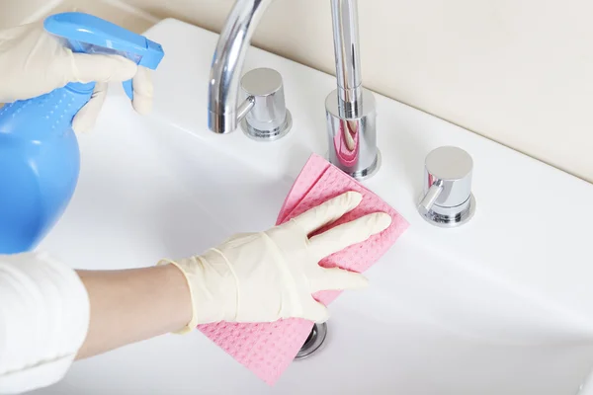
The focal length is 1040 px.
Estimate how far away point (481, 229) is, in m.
0.960
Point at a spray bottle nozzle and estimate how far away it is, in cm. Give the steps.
Location: (104, 39)
Edge pixels: (45, 19), (160, 60)
Span in pixels = √((160 − 45)² + (60 − 19)²) = 122 px
Real span ≈ 10.5 cm
Distance = focal length × real span ÷ span in pixels = 1040 × 10.5 ÷ 122 = 89.5 cm
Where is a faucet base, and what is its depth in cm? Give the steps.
Location: (353, 135)
Edge pixels: (336, 90), (360, 179)
Span in pixels = √((360 − 336)² + (179 − 90)²) = 92 px
Real span ≈ 8.6 cm
Distance = focal length × real span ÷ span in pixels = 1040 × 8.6 ÷ 92 = 97.2 cm
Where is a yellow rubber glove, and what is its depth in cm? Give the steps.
Location: (278, 267)
Edge pixels: (193, 302), (390, 219)
Span in pixels = √((390 − 193)² + (302 − 219)²) = 214 px
Real span ≈ 19.3 cm
Distance = focal length × real span ÷ span in pixels = 1040 × 19.3 ÷ 214 = 93.8 cm
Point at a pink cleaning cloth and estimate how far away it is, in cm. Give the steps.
Location: (358, 257)
Edge pixels: (247, 367), (358, 184)
Span in pixels = √((358 − 247)² + (367 − 184)²) = 214 px
Real span ≈ 19.9 cm
Distance = focal length × real span ÷ span in pixels = 1040 × 19.9 ÷ 214 = 96.7 cm
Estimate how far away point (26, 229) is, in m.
0.972
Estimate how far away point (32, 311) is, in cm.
79.3
